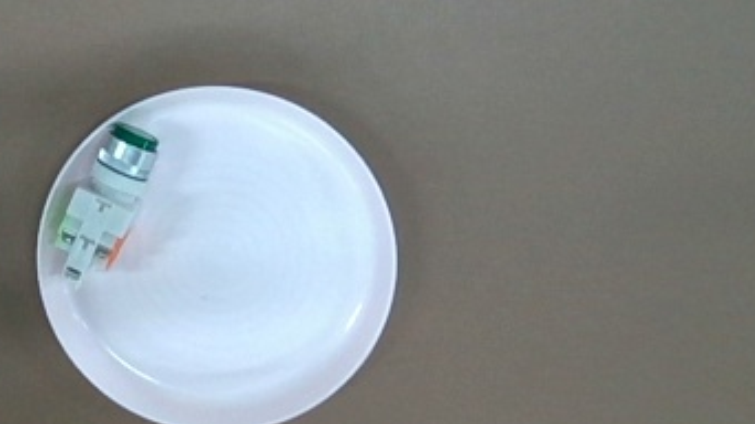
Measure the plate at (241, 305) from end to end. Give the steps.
True span ≈ 18.4 cm
Opposite edges: (91, 133), (341, 383)
Apparent span = √((341 − 91)² + (383 − 133)²) = 354 px
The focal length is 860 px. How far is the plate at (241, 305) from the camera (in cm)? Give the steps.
Depth = focal length × true span / apparent span = 860 × 18.4 / 354 = 44.7 cm
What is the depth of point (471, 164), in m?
0.443
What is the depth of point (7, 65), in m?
0.430
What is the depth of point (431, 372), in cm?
47.1
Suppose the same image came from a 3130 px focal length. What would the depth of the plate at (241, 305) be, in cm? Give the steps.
Depth = focal length × true span / apparent span = 3130 × 18.4 / 354 = 162.7 cm
